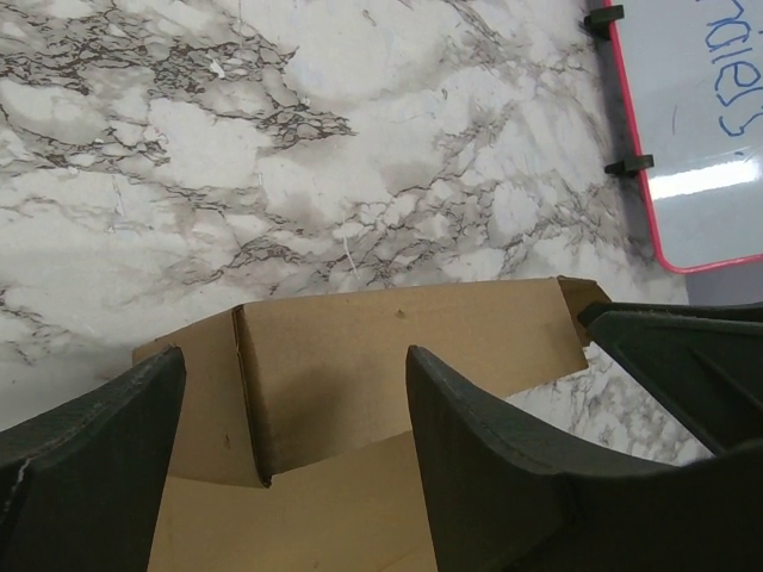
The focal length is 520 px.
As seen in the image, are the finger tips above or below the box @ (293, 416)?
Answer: above
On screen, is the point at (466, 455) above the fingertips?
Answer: no
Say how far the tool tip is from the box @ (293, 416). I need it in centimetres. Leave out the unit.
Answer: 1.7
